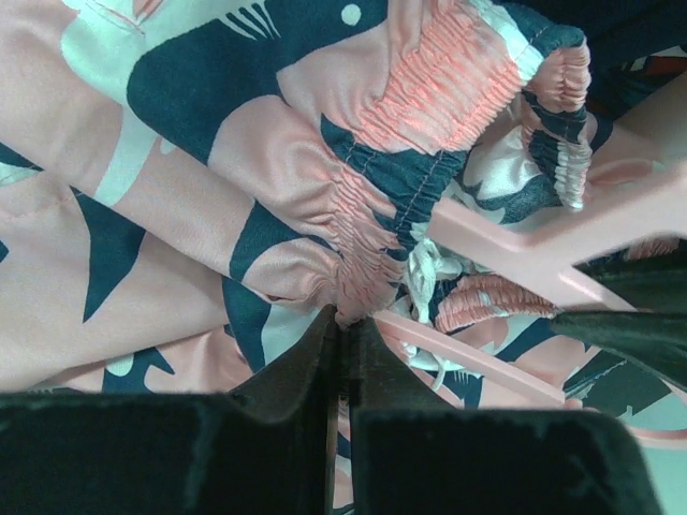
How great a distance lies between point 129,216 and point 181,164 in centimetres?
2.3

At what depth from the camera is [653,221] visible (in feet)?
0.409

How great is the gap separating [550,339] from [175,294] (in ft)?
0.708

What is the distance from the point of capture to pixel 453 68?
10.8 cm

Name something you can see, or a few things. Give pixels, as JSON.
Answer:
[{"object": "hanger", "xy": [666, 208]}, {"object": "shorts", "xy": [183, 162]}]

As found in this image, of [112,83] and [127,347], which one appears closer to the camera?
[112,83]

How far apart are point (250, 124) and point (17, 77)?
0.066 m

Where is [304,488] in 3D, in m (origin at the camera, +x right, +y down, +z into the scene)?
(-0.005, 0.031, 0.062)

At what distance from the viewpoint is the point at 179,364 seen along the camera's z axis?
196 millimetres

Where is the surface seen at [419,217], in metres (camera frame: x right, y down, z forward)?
(0.019, -0.010, 0.114)

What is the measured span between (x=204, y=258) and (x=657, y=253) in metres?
0.151

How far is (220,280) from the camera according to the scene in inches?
7.03

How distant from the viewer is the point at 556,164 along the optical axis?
0.478 feet

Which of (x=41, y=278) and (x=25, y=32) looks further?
(x=41, y=278)

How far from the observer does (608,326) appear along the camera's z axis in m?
0.149

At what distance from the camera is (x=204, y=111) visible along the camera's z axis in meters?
0.119

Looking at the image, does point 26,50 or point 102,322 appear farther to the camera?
point 102,322

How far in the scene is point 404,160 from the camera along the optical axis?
0.112m
